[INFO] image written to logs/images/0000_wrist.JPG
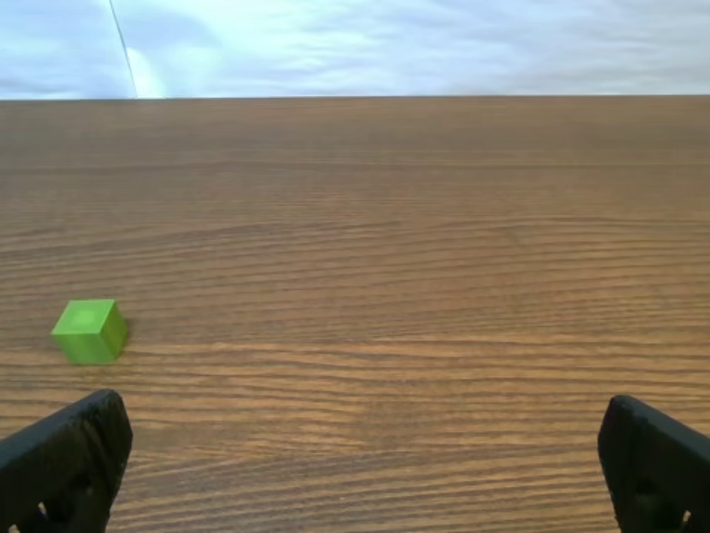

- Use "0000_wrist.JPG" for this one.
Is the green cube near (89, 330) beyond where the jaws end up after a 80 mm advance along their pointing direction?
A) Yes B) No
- A
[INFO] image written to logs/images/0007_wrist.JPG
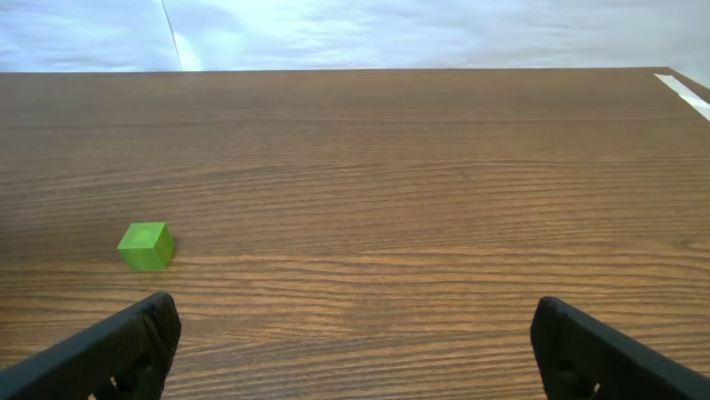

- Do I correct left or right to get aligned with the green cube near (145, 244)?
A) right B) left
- B
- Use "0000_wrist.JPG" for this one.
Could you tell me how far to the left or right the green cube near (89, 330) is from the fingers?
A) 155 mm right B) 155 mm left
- B
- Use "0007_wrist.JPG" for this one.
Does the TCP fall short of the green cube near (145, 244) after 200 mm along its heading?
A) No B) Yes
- A
